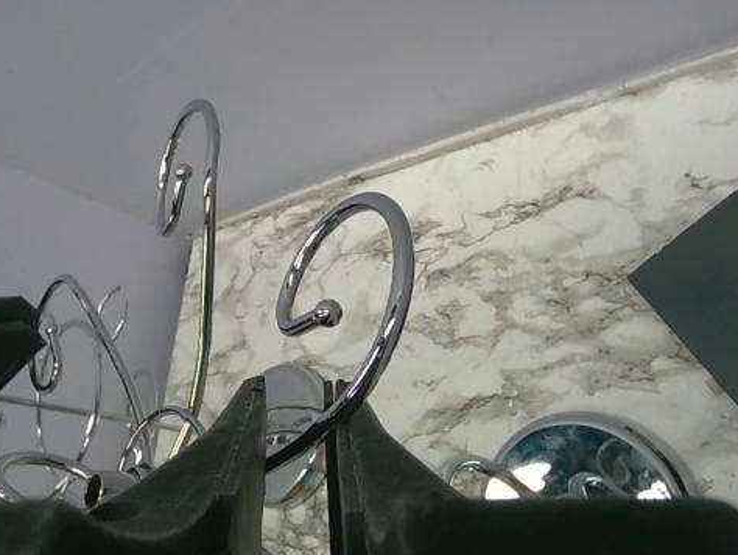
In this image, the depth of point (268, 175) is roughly 72.2 centimetres.
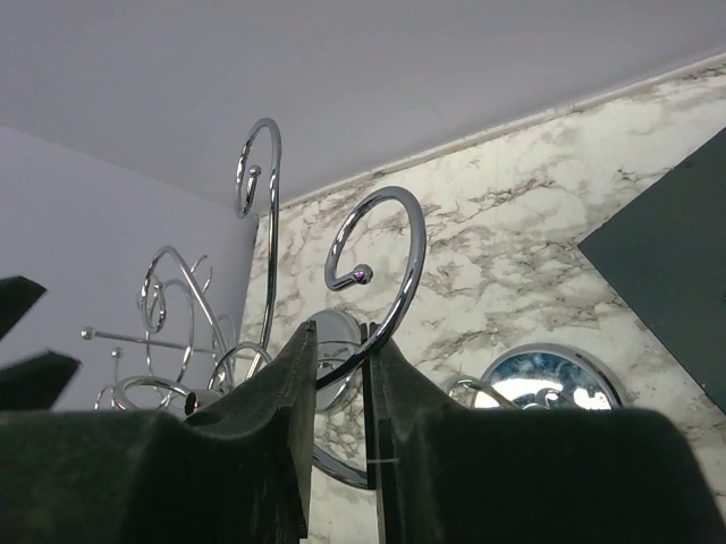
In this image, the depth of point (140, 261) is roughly 76.7 centimetres.
